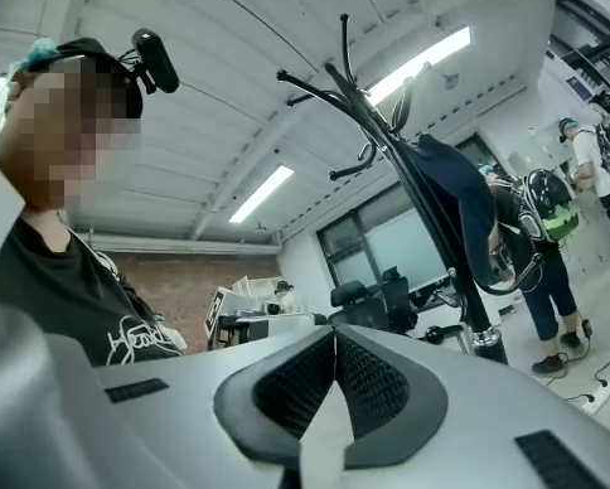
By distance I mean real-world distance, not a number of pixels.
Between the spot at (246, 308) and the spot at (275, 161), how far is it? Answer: The vector from the spot at (275, 161) to the spot at (246, 308) has a length of 237 cm.
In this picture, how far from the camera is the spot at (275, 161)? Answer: The estimated depth of the spot at (275, 161) from the camera is 232 cm.
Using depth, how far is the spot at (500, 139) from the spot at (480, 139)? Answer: The spot at (500, 139) and the spot at (480, 139) sit about 43 cm from each other.
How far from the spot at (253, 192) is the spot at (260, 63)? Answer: The spot at (260, 63) and the spot at (253, 192) sit about 134 cm from each other.
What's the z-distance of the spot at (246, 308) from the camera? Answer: Judging by eye, the spot at (246, 308) is 26 cm from the camera.
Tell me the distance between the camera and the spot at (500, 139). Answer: The spot at (500, 139) sits 162 cm from the camera.
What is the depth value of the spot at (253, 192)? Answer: Seen from the camera, the spot at (253, 192) lies at a depth of 221 cm.
